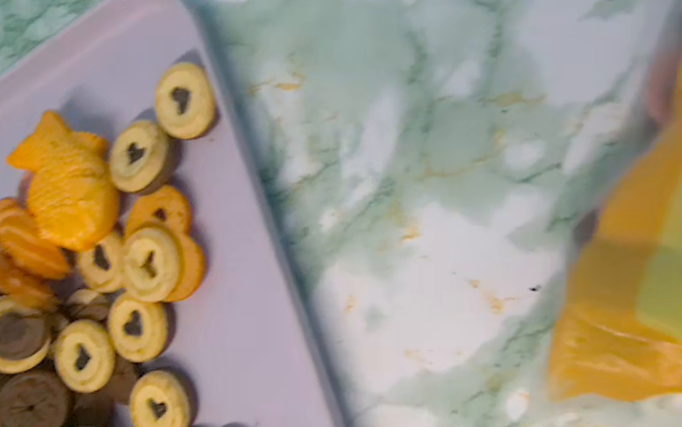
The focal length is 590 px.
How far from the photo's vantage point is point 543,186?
0.206 meters

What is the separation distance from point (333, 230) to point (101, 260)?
0.115 meters

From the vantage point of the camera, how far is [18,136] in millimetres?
324

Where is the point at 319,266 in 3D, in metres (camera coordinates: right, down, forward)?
(-0.006, 0.020, 0.249)

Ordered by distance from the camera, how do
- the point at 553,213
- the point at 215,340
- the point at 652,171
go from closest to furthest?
the point at 652,171 < the point at 553,213 < the point at 215,340

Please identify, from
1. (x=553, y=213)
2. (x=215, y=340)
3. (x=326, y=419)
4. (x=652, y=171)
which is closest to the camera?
(x=652, y=171)

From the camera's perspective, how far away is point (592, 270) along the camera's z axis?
0.161 m

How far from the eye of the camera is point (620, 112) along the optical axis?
0.634ft

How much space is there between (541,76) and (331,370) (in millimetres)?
137

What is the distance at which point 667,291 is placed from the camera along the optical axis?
143mm

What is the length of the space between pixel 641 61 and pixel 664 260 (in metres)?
0.077

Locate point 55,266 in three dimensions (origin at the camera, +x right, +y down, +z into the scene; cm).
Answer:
(-12.0, 2.2, 28.6)

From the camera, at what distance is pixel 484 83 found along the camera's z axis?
8.53 inches

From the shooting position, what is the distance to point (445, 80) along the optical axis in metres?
0.224

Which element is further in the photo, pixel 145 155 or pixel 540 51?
pixel 145 155

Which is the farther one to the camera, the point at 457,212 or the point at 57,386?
the point at 57,386

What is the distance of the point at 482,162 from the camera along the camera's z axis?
0.217 metres

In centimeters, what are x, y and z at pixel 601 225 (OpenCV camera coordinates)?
(7.9, 0.3, 16.4)

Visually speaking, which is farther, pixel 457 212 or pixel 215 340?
pixel 215 340

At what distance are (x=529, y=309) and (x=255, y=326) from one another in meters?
0.117

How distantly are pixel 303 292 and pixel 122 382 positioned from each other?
3.74 inches

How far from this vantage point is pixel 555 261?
0.204 m

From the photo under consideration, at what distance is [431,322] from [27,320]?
17.2 cm
